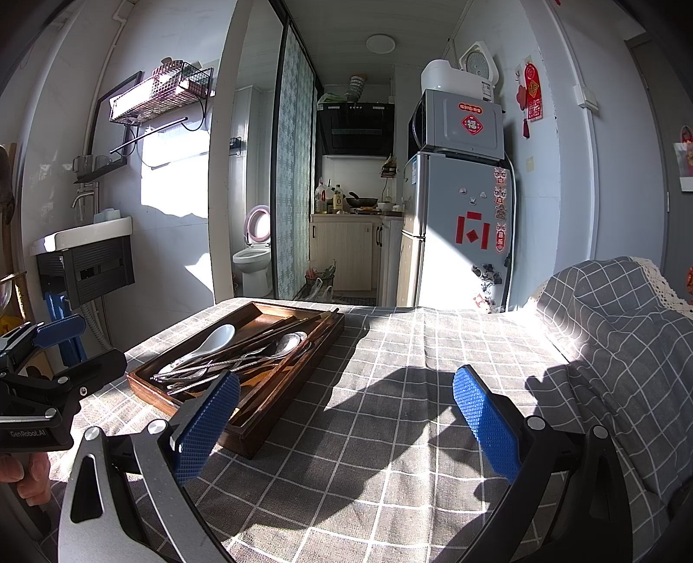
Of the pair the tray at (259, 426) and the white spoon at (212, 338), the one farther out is the white spoon.
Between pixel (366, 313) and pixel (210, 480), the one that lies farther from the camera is pixel (366, 313).
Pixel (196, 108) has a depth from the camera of 0.596 m.
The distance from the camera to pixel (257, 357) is 0.307 m.
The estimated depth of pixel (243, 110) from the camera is 2.201 m.
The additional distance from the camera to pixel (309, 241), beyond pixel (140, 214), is 1.542 m.
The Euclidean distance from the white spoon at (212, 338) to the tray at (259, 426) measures 0.184 m.
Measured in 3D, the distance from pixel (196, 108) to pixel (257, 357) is 0.815 m.
